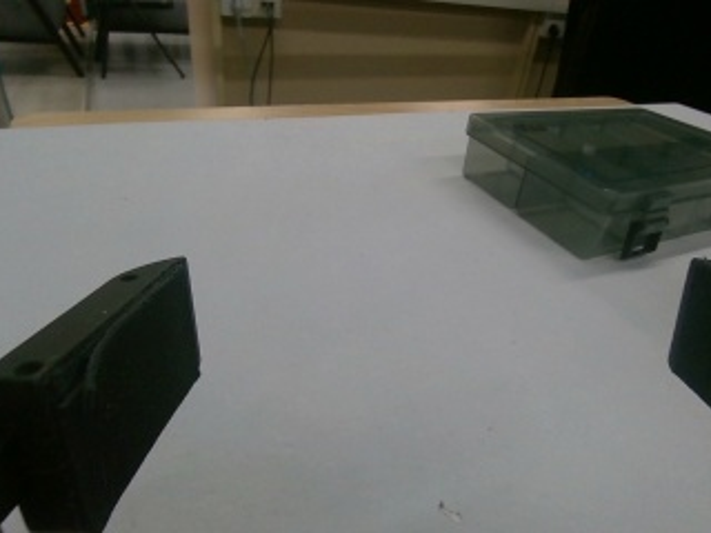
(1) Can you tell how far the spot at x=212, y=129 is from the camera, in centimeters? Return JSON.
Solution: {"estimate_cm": 39.7}
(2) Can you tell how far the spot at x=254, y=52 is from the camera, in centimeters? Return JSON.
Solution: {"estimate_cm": 151.5}
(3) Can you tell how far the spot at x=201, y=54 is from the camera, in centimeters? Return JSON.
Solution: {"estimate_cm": 170.2}
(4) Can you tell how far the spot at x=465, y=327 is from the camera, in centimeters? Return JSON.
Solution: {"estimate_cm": 22.1}
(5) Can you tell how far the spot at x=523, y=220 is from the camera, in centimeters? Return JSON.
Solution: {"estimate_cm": 31.5}
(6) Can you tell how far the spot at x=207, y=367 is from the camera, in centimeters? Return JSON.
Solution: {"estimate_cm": 18.8}
